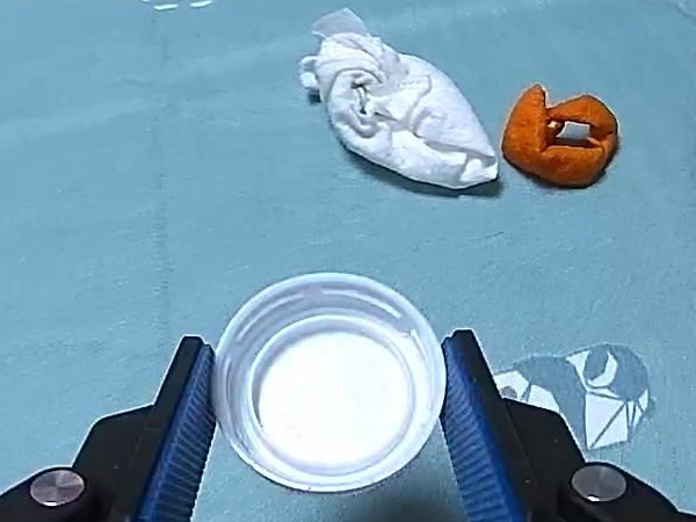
[request] When swapping the orange peel and the white plastic lid, which object travels toward the right of the frame: the white plastic lid or the orange peel?
1: the orange peel
2: the white plastic lid
[reply] 2
[request] A speaker who always confuses left and right asks for 'the left one' of the orange peel and the white plastic lid in this picture. Which do they actually want, the white plastic lid or the orange peel?
1: the orange peel
2: the white plastic lid
[reply] 1
[request] Suppose a sound pulse were emitted from the camera. Which would it hit later, the white plastic lid or the orange peel?
1: the white plastic lid
2: the orange peel
[reply] 2
[request] With y measured upward from the image's bottom edge, which of the white plastic lid or the orange peel comes first when sorting by y descending?
1: the white plastic lid
2: the orange peel
[reply] 2
